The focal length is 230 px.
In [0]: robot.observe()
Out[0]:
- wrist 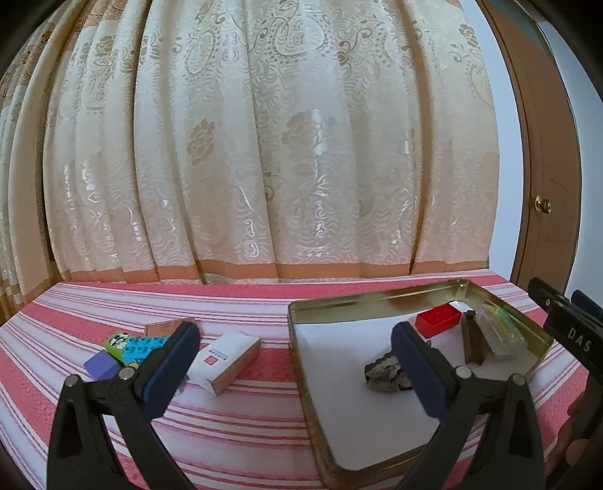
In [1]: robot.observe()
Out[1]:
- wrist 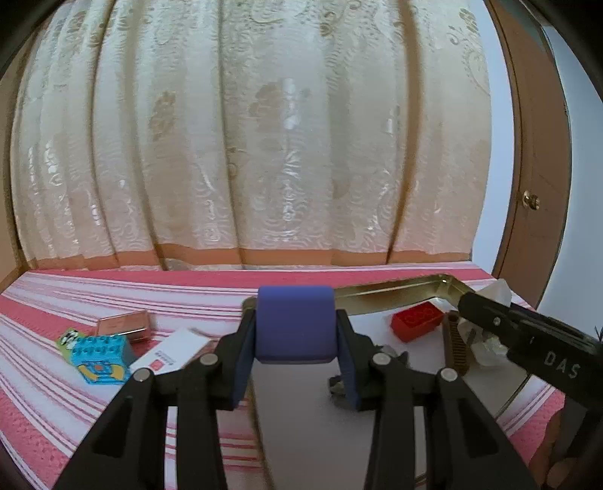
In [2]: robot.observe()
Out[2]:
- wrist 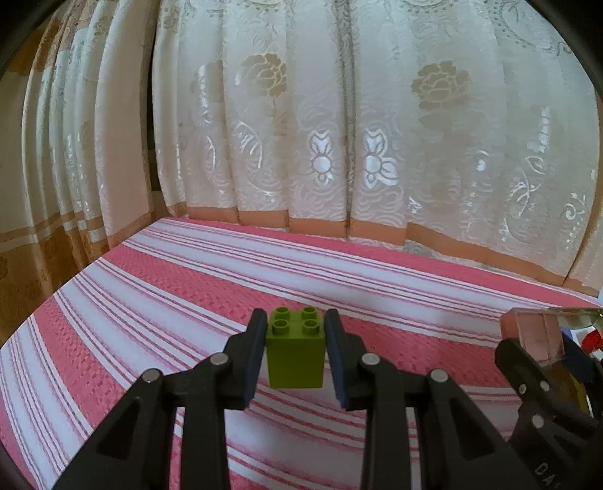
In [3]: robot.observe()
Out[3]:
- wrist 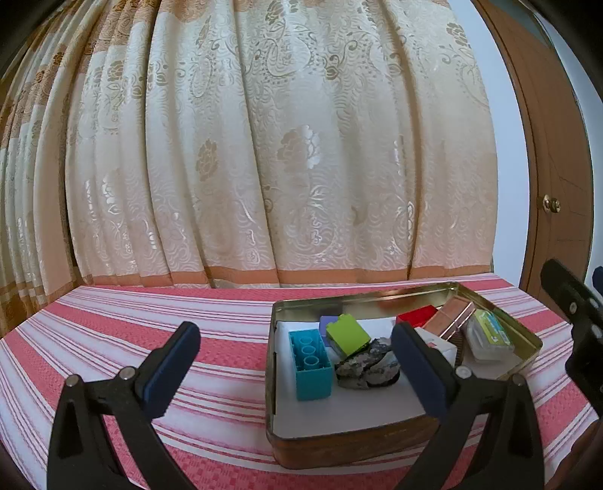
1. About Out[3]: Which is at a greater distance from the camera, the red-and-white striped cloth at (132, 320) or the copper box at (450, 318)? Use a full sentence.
Looking at the red-and-white striped cloth at (132, 320) and the copper box at (450, 318), the one further back is the red-and-white striped cloth.
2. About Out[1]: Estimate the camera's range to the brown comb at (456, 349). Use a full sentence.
The brown comb at (456, 349) sits 7.4in from the camera.
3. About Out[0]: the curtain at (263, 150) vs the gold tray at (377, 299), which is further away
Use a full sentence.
Of the curtain at (263, 150) and the gold tray at (377, 299), the one sitting further away is the curtain.
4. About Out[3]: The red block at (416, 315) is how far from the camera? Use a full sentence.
The estimated depth of the red block at (416, 315) from the camera is 10.5in.
